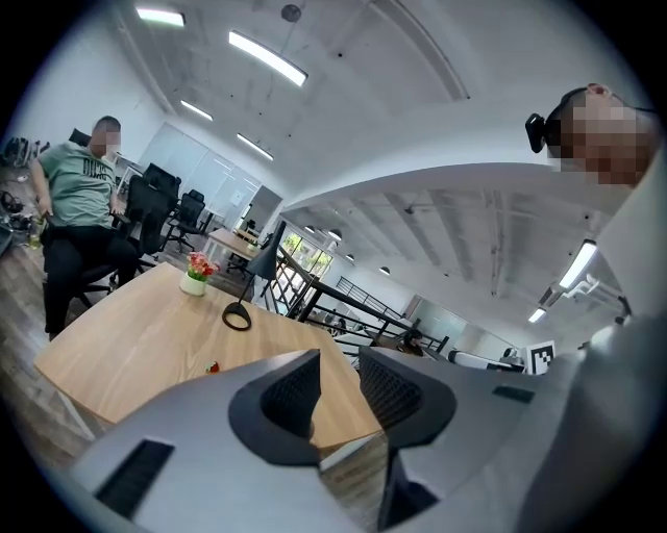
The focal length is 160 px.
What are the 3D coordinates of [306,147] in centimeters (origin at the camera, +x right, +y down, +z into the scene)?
(-79.9, -334.8, 361.4)

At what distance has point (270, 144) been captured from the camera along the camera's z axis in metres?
4.017

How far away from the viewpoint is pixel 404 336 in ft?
8.299

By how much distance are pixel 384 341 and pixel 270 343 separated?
5.634 feet

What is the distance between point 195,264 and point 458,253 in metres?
5.162

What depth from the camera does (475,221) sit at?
7.874 ft

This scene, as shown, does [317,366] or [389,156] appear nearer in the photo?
[317,366]

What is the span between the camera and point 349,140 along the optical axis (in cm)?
267.1

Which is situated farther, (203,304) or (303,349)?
(303,349)

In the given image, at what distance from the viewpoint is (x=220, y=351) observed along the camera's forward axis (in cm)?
44.4

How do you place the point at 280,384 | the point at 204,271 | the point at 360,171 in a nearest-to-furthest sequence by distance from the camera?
the point at 280,384 → the point at 204,271 → the point at 360,171

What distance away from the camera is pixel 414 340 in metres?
2.404

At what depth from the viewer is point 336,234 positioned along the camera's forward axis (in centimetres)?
500.8

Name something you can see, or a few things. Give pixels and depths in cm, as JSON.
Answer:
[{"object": "strawberry", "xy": [212, 367], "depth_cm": 34.8}]

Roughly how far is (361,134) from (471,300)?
233.39 inches

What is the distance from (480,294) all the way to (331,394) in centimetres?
622.1

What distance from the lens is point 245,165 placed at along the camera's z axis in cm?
405.0

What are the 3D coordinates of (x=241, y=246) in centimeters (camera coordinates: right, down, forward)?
(-140.7, -34.8, 211.1)
